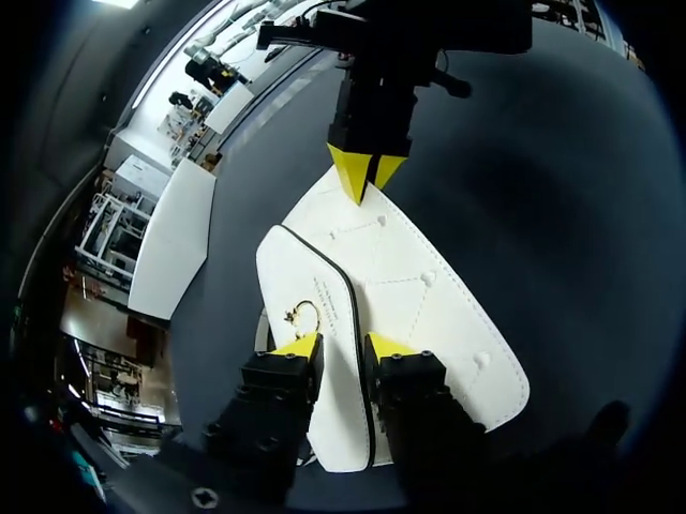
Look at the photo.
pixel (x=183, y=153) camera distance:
3.87 m.
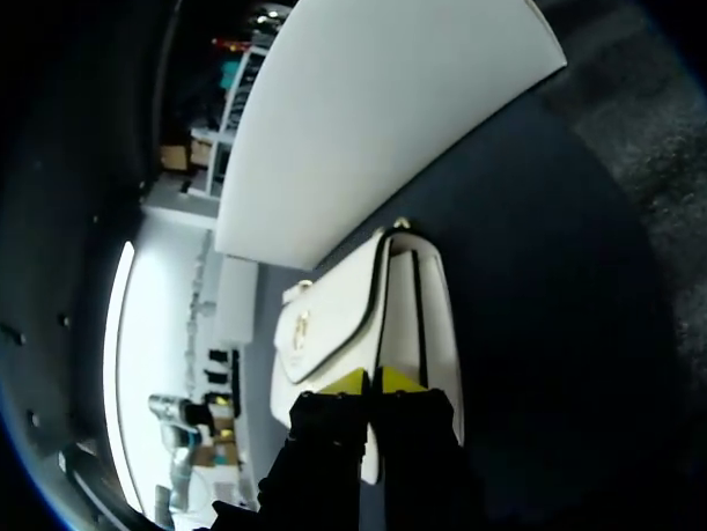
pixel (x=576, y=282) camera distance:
0.07 m.
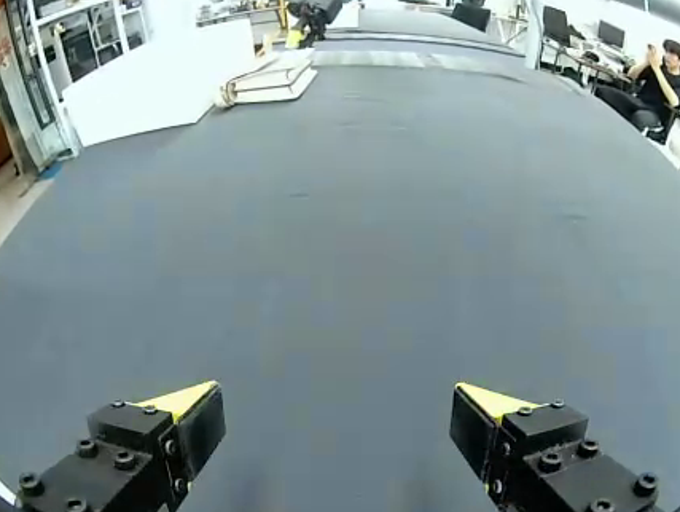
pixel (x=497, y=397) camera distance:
0.09 m.
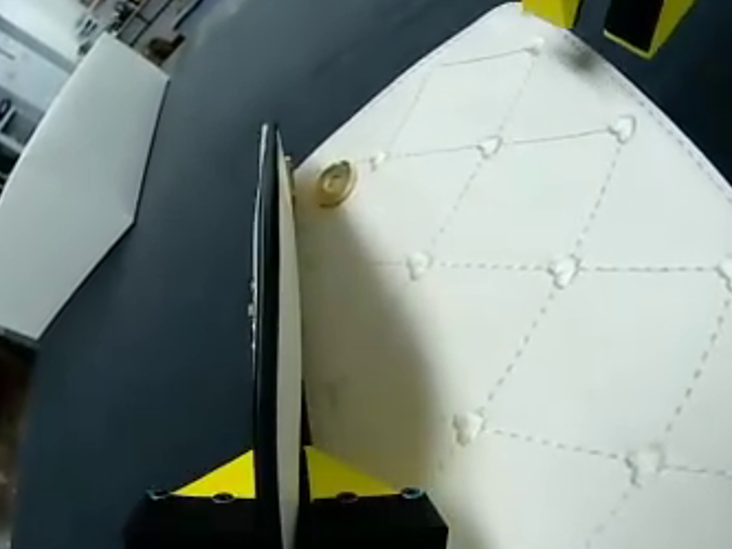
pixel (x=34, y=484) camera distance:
0.38 m.
